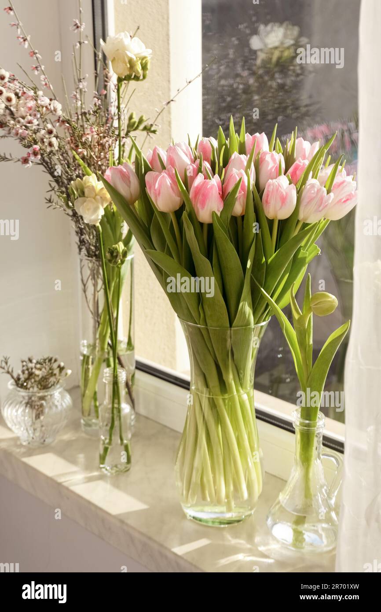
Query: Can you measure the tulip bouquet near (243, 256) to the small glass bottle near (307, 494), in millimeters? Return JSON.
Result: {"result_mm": 283}
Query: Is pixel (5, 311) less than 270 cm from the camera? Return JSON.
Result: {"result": true}
